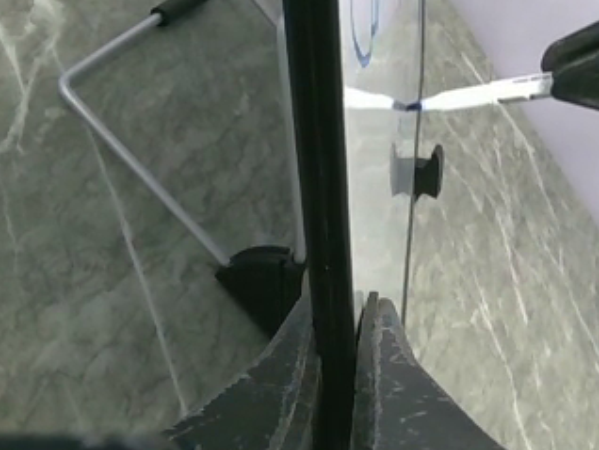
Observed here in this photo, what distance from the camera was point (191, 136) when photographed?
354 mm

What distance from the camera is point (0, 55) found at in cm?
30.6

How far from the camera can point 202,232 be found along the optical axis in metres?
0.34

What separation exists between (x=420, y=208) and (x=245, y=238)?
144 millimetres

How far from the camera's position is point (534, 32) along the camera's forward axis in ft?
2.04

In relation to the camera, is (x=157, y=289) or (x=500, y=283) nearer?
(x=157, y=289)

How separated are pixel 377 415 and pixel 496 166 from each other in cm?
48.1

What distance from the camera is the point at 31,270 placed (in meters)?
0.28

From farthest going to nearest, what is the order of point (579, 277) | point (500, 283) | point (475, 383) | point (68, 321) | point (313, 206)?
point (579, 277)
point (500, 283)
point (475, 383)
point (68, 321)
point (313, 206)

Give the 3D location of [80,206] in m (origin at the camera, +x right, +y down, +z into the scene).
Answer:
(-0.085, -0.007, 0.301)

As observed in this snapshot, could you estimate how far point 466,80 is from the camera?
0.57 metres

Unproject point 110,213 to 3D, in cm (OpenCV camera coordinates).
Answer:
(-7.6, -0.5, 30.9)

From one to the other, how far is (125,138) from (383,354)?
24.3cm

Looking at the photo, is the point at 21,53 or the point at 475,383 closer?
the point at 21,53

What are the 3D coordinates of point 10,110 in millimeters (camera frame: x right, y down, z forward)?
(-111, -44, 298)

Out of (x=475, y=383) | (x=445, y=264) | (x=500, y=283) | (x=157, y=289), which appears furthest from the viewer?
(x=500, y=283)

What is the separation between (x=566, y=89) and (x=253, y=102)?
171 mm

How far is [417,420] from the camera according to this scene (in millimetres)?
86

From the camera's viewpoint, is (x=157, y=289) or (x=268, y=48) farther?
(x=268, y=48)

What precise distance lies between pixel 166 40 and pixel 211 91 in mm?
32

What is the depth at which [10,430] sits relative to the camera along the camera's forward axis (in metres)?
0.25

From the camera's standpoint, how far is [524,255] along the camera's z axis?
1.699 ft

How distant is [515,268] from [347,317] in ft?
1.38
